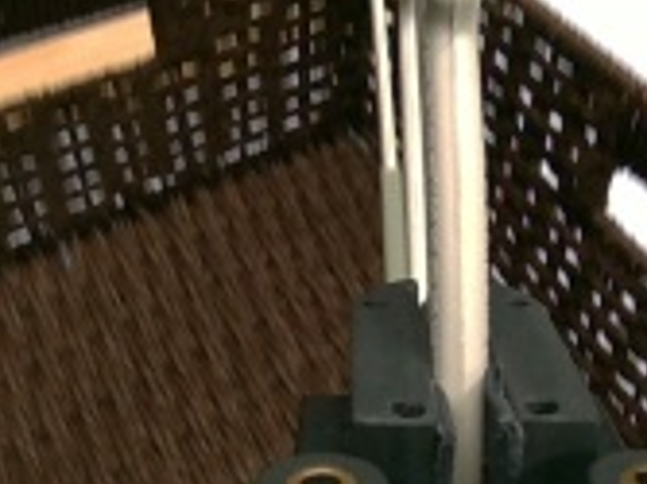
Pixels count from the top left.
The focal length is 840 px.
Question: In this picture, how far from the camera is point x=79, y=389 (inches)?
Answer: about 11.7 in

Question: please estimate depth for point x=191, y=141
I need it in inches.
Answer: about 13.6 in

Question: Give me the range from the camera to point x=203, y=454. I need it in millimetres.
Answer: about 282 mm

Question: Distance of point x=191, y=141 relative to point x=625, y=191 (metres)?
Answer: about 0.190 m

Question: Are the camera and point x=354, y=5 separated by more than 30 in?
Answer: no

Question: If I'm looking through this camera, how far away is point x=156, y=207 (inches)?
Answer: about 13.9 in

